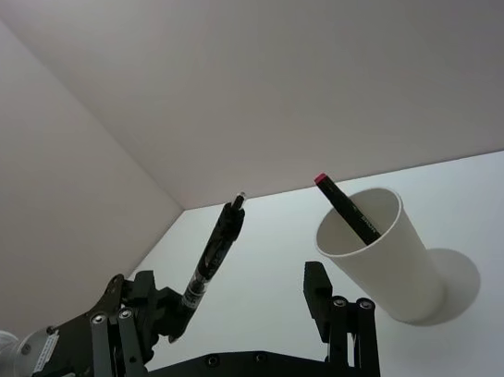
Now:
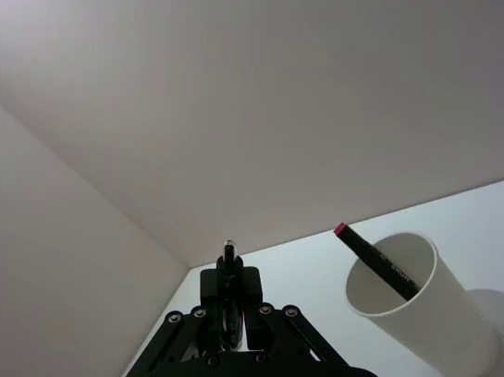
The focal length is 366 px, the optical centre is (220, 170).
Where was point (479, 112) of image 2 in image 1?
[474, 81]
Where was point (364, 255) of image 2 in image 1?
[339, 205]
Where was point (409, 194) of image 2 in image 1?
[396, 157]
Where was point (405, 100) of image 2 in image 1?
[405, 62]
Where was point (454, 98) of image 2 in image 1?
[452, 65]
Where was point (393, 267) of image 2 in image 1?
[363, 218]
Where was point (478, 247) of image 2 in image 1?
[449, 211]
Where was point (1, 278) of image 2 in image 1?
[3, 200]
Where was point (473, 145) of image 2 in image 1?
[464, 115]
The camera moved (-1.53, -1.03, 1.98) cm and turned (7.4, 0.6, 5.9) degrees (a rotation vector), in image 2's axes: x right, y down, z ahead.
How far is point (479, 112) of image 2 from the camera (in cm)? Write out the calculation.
Same point in image 1: (474, 81)
Lens distortion: small
With the camera's turn undone = (474, 81) rotated by (-7.4, -0.6, -5.9) degrees = (454, 106)
Parallax in x = 454 − 479 = -25 px
Pixels from centre = 454 − 220 = 234 px
Depth = (focal length × move right − pixels from centre × move ahead) ÷ parallax = (366 × (-1.53) − 234 × 1.98) ÷ (-25) = (-559.98 − 463.32) ÷ (-25) = -1023.3 ÷ (-25) = 40.9 cm
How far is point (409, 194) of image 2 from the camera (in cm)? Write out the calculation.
Same point in image 1: (396, 157)
Lens distortion: small
With the camera's turn undone = (396, 157) rotated by (-7.4, -0.6, -5.9) degrees = (392, 186)
Parallax in x = 392 − 409 = -17 px
Pixels from centre = 392 − 220 = 172 px
Depth = (focal length × move right − pixels from centre × move ahead) ÷ parallax = (366 × (-1.53) − 172 × 1.98) ÷ (-17) = (-559.98 − 340.56) ÷ (-17) = -900.54 ÷ (-17) = 53.0 cm
